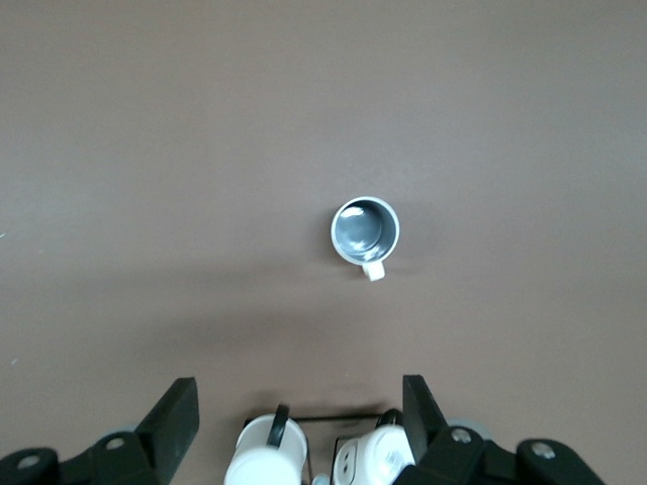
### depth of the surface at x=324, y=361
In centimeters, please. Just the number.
59.0

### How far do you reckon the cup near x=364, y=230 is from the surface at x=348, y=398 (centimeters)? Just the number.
25.7

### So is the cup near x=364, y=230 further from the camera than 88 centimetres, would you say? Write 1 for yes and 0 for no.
0

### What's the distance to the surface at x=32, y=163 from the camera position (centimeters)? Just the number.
55.5

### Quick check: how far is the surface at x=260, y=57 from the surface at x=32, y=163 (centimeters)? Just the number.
35.9

